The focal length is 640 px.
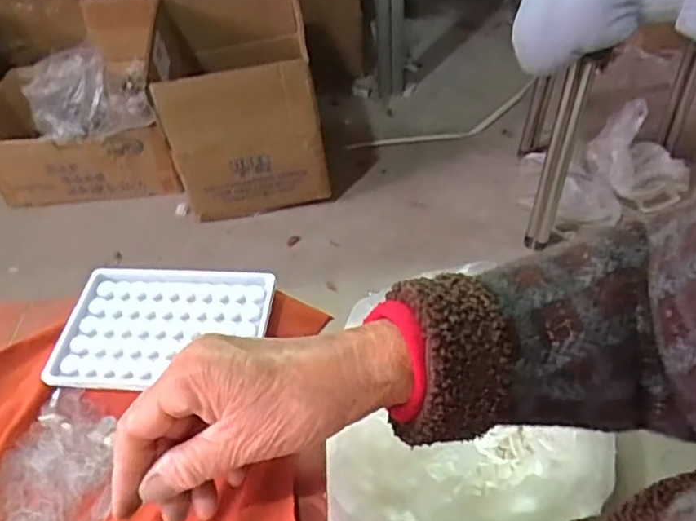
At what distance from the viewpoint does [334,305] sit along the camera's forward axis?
3.748 feet

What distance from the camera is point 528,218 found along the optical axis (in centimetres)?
120.7

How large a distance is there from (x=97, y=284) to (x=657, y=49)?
4.710ft

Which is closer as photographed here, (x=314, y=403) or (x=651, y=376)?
(x=314, y=403)

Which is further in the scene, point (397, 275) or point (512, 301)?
point (397, 275)

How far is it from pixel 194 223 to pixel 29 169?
1.196 ft

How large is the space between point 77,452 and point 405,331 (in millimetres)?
202

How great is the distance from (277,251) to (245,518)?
0.888m

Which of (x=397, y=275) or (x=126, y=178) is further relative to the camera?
(x=126, y=178)

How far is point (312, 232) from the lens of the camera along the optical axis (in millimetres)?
1227

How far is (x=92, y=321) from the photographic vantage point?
0.420 metres

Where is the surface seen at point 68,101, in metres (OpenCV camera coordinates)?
(-0.568, -0.324, 1.295)

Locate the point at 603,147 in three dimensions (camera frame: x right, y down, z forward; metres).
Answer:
(0.501, -0.222, 1.254)

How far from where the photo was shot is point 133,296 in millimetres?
435

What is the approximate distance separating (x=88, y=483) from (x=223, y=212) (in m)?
0.967

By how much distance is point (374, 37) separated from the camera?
5.078 ft

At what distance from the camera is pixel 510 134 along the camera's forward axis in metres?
1.423

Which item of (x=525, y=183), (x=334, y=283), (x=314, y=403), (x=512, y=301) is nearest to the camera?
(x=314, y=403)

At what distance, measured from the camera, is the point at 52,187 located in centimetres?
133.0

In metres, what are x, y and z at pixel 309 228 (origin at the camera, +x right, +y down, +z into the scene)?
(-0.074, -0.061, 1.233)

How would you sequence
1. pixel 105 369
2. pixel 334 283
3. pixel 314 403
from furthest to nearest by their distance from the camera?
1. pixel 334 283
2. pixel 105 369
3. pixel 314 403

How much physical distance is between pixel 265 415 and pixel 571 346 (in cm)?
15.4

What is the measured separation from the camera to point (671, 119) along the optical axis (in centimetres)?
122.3
